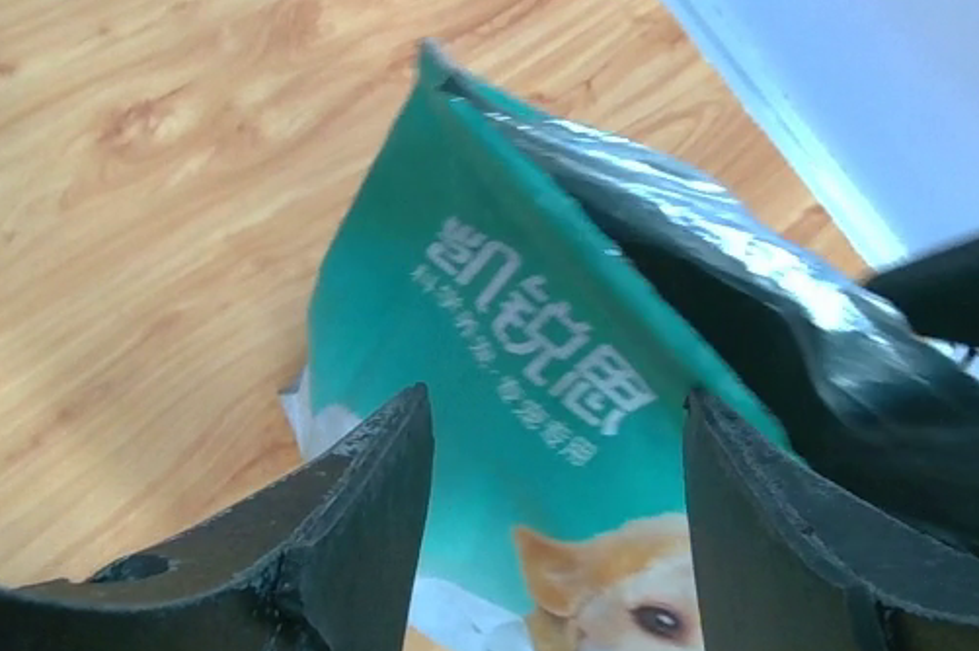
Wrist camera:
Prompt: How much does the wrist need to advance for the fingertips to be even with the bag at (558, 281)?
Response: 1.9 cm

